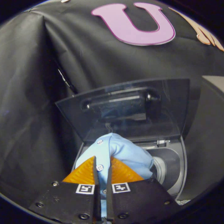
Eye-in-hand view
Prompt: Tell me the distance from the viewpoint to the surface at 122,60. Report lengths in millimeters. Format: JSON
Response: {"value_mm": 351}

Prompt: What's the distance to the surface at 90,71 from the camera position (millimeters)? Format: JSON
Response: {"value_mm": 392}

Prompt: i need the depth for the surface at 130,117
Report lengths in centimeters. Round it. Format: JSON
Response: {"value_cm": 25}

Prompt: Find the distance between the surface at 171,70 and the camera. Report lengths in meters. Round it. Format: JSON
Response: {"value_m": 0.34}

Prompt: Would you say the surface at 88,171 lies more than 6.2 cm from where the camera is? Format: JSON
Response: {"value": true}

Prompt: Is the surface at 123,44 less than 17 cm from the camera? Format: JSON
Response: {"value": false}

